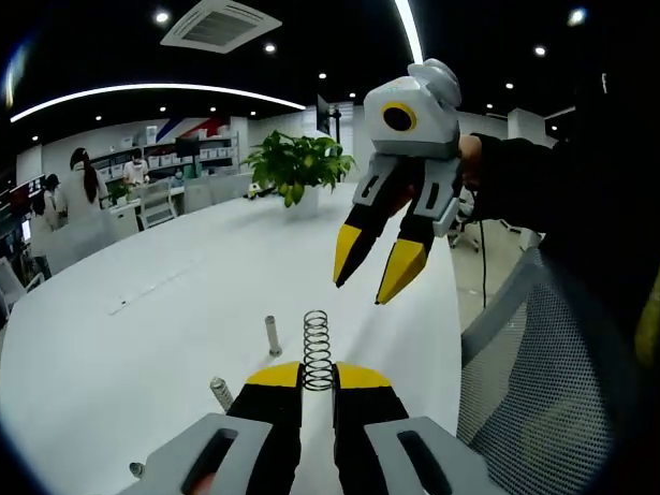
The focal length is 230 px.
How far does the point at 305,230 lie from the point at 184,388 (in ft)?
1.93

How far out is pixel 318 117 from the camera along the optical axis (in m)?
1.86

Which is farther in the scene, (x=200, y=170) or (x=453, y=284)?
(x=200, y=170)

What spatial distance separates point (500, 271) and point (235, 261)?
269.3 cm

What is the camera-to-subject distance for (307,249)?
0.58 meters

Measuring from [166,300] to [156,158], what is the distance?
18.359 ft

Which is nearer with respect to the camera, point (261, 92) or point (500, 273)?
point (500, 273)

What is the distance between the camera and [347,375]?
0.09 meters

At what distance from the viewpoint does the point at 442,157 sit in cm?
16.4

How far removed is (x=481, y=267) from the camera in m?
2.17

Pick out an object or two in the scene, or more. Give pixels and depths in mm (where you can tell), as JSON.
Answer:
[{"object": "bare metal pin", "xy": [272, 335], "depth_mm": 248}, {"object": "potted plant", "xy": [296, 169], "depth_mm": 733}, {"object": "loose spring", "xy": [318, 347]}]

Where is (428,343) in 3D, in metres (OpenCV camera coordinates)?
(0.139, 0.131, 0.274)

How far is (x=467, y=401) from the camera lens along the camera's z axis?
0.604ft

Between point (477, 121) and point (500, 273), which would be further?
point (477, 121)

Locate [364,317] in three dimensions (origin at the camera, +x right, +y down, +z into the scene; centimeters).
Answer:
(5.3, 10.6, 33.2)

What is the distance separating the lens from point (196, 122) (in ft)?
15.88

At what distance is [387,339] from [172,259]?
575 mm

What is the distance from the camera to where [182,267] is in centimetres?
47.4
